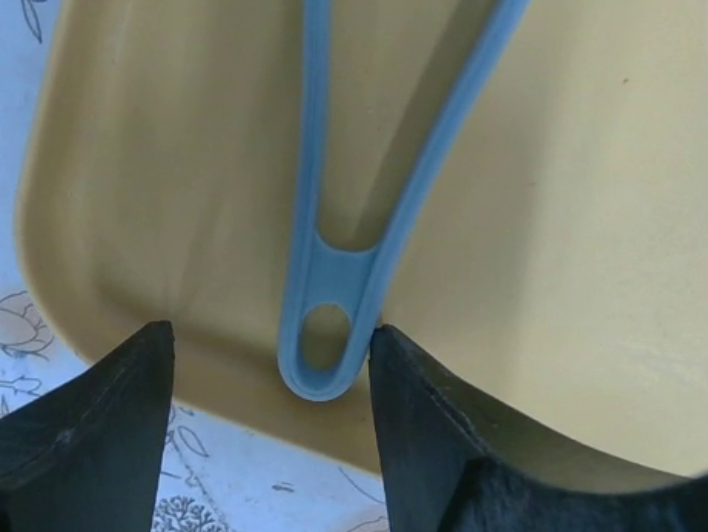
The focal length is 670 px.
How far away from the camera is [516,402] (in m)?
0.161

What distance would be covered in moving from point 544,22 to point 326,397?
3.68 inches

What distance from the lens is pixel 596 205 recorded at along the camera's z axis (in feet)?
0.478

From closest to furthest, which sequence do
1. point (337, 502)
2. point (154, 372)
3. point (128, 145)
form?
point (154, 372)
point (128, 145)
point (337, 502)

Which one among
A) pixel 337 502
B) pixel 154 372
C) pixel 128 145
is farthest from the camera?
pixel 337 502

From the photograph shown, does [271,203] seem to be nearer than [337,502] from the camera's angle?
Yes

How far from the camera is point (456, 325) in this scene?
0.155 meters

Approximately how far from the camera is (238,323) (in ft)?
0.511

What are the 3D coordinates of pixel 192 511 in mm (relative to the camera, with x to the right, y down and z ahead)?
(-43, 65, 172)

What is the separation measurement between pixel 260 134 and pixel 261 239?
0.023m

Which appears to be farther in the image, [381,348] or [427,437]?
[381,348]

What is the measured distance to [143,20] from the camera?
13.6 cm

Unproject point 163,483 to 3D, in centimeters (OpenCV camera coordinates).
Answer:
(-5.0, 5.7, 16.9)

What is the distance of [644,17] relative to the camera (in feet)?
0.444

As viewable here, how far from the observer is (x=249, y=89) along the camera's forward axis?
0.140m

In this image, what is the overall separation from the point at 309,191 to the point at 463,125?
35 millimetres

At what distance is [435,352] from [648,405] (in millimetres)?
49

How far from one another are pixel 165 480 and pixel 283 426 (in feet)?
0.122

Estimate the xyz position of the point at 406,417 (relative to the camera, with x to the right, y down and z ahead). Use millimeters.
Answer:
(8, 25, 111)

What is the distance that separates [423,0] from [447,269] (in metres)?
0.057

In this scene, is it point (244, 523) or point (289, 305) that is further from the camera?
point (244, 523)

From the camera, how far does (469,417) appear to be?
0.094 m

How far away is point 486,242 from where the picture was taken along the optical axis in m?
0.149
